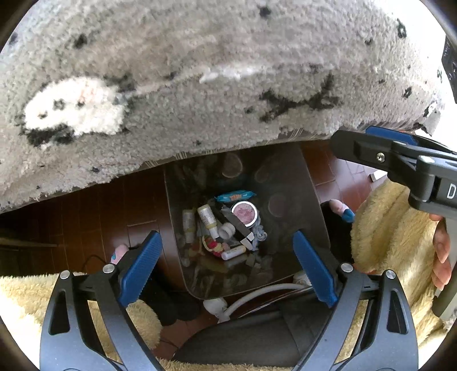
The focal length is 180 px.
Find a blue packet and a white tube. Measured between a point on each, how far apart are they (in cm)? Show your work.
Blue packet: at (235, 196), depth ≈ 40.7 cm
White tube: at (234, 252), depth ≈ 37.7 cm
Gap in the image plane ≈ 12.6 cm
Depth gap = 40.7 − 37.7 = 3.0 cm
Distance = √(gap in the image plane² + depth gap²) = √(12.6² + 3.0²) = 13.0 cm
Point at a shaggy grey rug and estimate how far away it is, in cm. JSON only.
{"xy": [200, 94], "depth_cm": 10.7}
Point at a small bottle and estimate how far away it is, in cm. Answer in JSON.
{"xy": [207, 218], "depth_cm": 39.6}
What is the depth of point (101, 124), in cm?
9.6
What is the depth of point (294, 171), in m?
0.262
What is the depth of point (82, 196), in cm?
40.5
